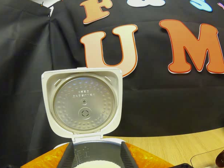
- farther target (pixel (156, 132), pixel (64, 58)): pixel (64, 58)
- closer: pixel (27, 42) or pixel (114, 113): pixel (114, 113)
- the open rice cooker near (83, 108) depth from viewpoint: 34.1 centimetres
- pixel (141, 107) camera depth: 57.2 centimetres
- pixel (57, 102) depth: 31.5 centimetres
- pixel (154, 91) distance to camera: 53.4 centimetres
